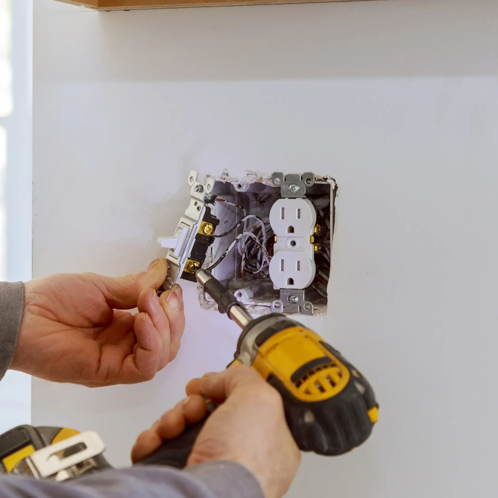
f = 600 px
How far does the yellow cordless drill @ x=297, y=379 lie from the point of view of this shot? ~0.369 m
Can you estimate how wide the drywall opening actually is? ~0.103 m
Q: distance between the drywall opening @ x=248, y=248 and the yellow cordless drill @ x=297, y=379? ~0.190 m
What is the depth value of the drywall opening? ~0.538 m
